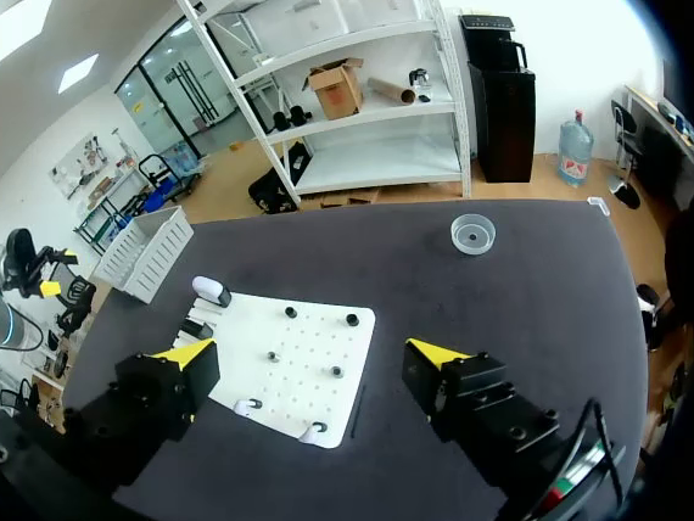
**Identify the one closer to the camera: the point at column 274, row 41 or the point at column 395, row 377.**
the point at column 395, row 377

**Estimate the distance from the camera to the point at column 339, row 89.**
roughly 104.2 cm

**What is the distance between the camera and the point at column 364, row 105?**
roughly 121.5 cm

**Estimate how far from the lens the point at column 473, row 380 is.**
roughly 6.9 cm

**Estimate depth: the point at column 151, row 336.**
roughly 36.4 cm

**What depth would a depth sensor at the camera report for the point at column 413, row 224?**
roughly 36.1 cm

